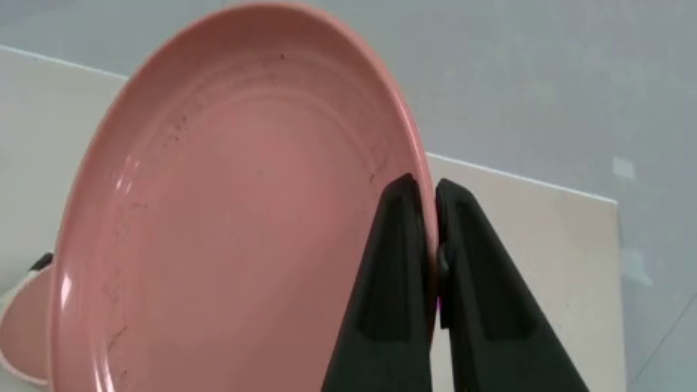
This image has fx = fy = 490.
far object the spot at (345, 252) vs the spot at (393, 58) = The spot at (393, 58)
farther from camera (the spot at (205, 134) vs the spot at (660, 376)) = The spot at (660, 376)
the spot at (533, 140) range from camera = 63 cm
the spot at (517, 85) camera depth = 60 cm
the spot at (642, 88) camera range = 53 cm
